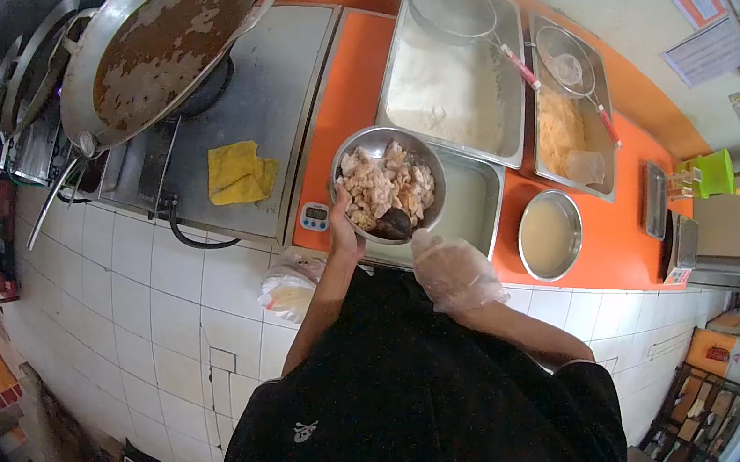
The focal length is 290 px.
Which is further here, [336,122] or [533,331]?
[336,122]

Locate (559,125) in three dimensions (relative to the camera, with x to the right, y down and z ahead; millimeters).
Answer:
(575, -308, 688)

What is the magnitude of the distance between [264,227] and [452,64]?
0.617 metres

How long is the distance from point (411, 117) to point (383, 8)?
0.361 m

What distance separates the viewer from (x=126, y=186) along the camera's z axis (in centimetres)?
55.8

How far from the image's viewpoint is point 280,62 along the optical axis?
25.02 inches

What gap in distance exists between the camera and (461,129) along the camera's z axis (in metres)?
0.658

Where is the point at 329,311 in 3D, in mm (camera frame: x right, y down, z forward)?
(-62, 124, 428)

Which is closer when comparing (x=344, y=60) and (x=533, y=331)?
(x=533, y=331)

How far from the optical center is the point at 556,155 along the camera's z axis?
0.685 metres

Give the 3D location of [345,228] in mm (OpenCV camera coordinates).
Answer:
(-36, -4, 431)

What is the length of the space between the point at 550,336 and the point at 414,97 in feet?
1.906

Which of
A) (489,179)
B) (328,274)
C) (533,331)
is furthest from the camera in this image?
(489,179)

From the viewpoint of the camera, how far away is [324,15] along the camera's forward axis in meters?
0.639

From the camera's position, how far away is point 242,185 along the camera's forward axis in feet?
1.974

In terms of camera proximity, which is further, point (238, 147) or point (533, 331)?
point (238, 147)

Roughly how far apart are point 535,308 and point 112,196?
7.155ft

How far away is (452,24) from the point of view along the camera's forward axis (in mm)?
596

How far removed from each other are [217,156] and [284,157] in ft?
0.568

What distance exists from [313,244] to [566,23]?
3.258 feet

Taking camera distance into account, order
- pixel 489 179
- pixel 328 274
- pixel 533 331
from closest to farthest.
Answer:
pixel 533 331, pixel 328 274, pixel 489 179

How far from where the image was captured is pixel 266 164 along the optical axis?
630 millimetres

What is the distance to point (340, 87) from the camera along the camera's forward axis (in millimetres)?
639
